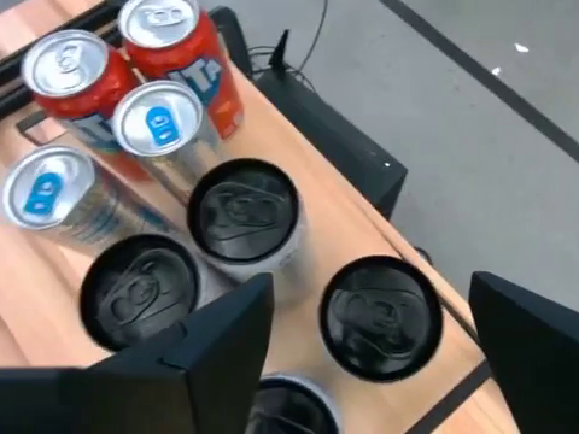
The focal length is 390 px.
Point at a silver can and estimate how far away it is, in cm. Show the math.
Pixel: (68, 203)
Endpoints: (71, 246), (102, 167)
Span in the image = √((102 − 71)² + (246 − 167)²) = 85 px
Physical span ≈ 5.0 cm
Depth = focal length × physical span ÷ span in the image = 390 × 5.0 ÷ 85 = 22.9 cm
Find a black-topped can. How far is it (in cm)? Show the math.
Pixel: (381, 308)
Endpoints: (381, 256), (381, 381)
Span in the image = 381 − 256 = 125 px
Physical span ≈ 5.5 cm
Depth = focal length × physical span ÷ span in the image = 390 × 5.5 ÷ 125 = 17.2 cm
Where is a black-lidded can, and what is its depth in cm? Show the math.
Pixel: (151, 281)
Endpoints: (81, 318), (196, 254)
Span in the image = √((196 − 81)² + (318 − 254)²) = 132 px
Physical span ≈ 5.6 cm
Depth = focal length × physical span ÷ span in the image = 390 × 5.6 ÷ 132 = 16.5 cm
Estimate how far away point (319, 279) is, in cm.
33.4
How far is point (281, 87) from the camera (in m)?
1.019
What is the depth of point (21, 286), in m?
0.476
